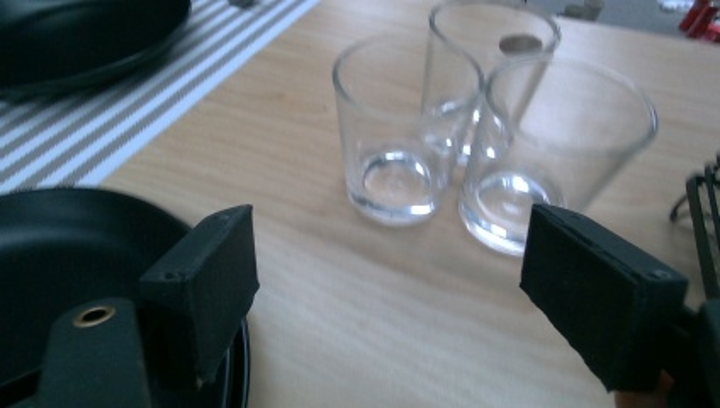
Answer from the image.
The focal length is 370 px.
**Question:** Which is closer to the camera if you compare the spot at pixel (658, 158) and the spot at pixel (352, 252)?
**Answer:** The spot at pixel (352, 252).

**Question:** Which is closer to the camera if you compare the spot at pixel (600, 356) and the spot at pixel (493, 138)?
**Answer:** The spot at pixel (600, 356).

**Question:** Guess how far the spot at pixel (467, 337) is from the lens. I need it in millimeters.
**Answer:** 183 mm.

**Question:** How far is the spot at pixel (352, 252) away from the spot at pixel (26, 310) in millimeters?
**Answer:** 164 mm.

